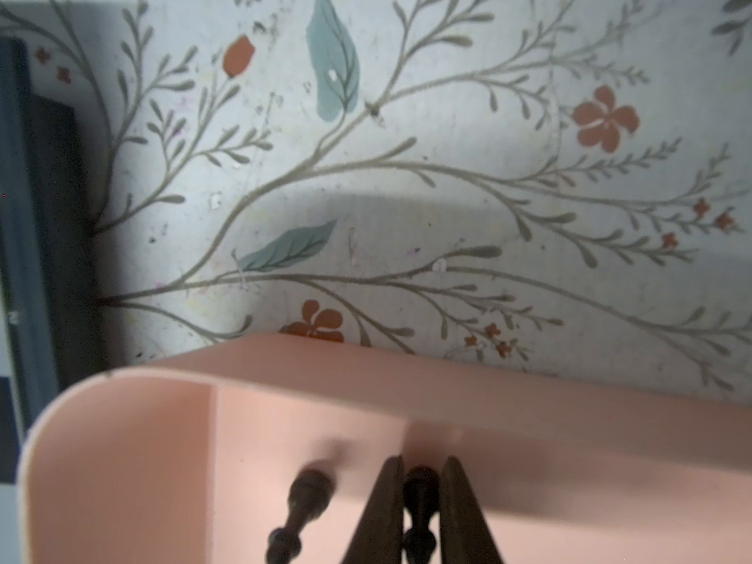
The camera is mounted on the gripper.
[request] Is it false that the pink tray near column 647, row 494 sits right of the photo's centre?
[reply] No
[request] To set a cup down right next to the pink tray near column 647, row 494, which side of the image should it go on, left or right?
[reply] Right
